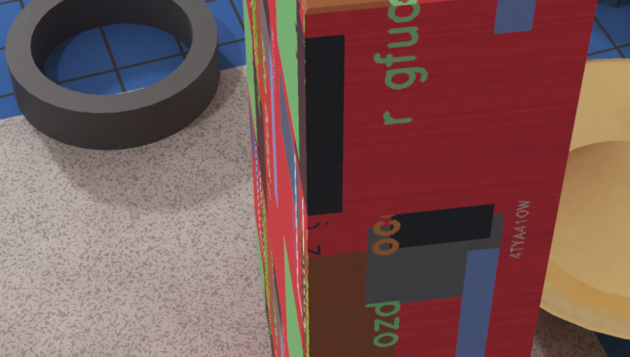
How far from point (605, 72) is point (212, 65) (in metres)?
0.182

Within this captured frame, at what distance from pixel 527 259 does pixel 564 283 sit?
242 mm

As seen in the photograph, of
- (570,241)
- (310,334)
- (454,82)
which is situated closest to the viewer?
(454,82)

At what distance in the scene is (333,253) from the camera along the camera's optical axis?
1.069 ft

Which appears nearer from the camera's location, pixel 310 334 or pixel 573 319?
pixel 310 334

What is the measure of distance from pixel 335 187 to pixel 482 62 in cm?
4.6

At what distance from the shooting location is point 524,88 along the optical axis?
29.4 centimetres

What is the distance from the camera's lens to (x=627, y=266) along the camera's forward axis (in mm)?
585

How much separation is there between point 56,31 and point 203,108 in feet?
0.287

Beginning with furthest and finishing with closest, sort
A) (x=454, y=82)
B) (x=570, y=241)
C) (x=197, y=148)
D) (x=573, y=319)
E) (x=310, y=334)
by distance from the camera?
(x=197, y=148)
(x=570, y=241)
(x=573, y=319)
(x=310, y=334)
(x=454, y=82)

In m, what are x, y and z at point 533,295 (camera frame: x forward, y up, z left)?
(0.349, -0.029, -0.055)

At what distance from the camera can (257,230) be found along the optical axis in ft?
1.880

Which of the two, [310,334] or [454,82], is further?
[310,334]

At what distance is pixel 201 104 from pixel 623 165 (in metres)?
0.195

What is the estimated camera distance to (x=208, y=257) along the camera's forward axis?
1.950 feet

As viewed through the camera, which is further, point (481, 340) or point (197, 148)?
point (197, 148)

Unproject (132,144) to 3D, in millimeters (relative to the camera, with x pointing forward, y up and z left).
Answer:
(636, 15, 83)

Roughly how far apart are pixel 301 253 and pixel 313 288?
0.52 inches

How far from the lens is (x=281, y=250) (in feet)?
1.384

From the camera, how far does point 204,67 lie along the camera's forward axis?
639 millimetres

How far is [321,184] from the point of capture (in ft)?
1.008

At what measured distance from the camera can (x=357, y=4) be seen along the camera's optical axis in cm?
27.1

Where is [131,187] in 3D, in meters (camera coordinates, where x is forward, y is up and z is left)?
(0.622, -0.004, 0.082)
